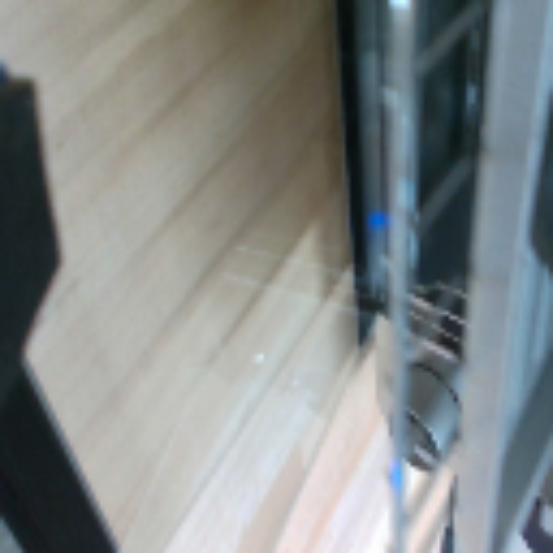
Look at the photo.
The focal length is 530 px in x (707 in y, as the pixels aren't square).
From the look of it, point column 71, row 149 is 14.6 centimeters from the camera.
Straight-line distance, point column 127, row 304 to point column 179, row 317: 2.4 centimeters.
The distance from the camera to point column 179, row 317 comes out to 19.4 centimeters.
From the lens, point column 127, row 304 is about 17.4 centimeters away.
